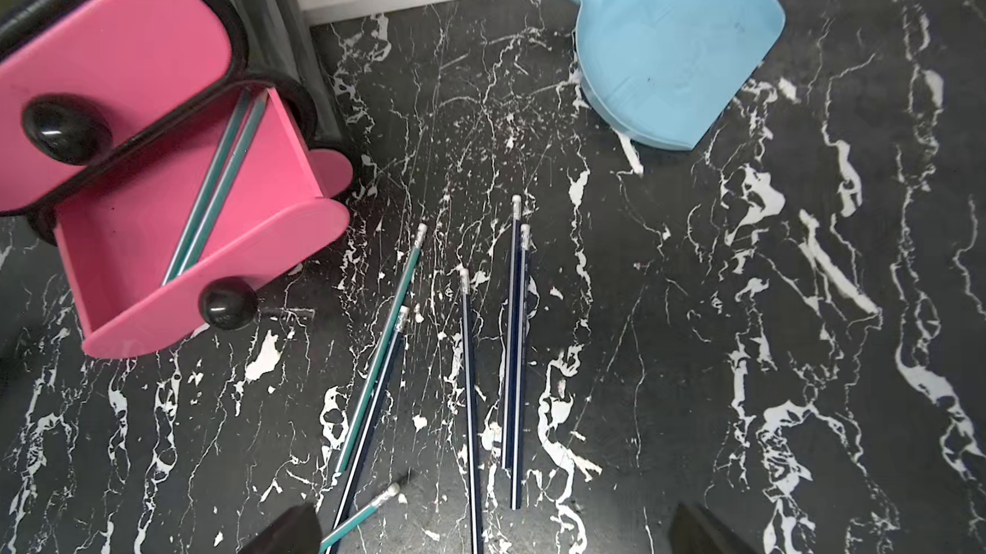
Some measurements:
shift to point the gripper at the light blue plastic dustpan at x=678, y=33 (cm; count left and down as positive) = (-13.9, -13.7)
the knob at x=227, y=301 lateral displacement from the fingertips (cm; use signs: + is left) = +16.3
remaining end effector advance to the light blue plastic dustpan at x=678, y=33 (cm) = 29.2
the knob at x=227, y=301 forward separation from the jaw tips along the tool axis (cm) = 13.9
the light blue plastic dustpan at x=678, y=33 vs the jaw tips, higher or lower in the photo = higher
